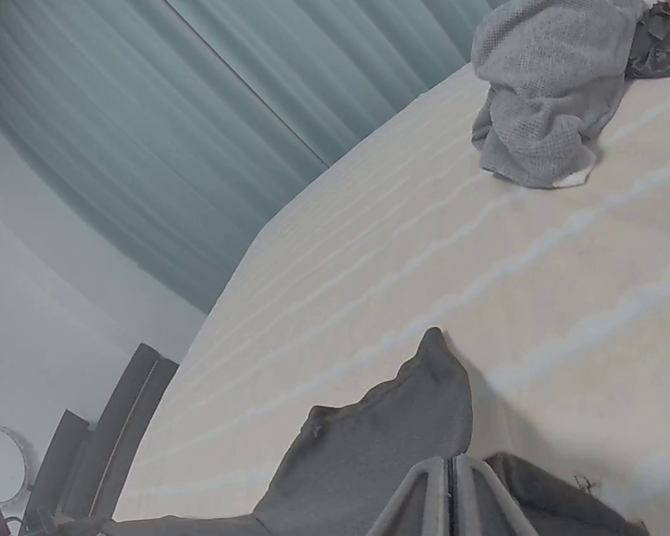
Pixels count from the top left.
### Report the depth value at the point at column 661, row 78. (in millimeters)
about 188 mm

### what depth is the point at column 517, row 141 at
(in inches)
about 8.3 in

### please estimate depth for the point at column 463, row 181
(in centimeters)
about 33.2 cm

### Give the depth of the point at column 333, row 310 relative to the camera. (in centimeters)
about 37.1 cm

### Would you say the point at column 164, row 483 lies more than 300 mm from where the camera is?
yep

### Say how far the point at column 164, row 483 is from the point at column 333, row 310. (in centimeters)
about 44.3 cm

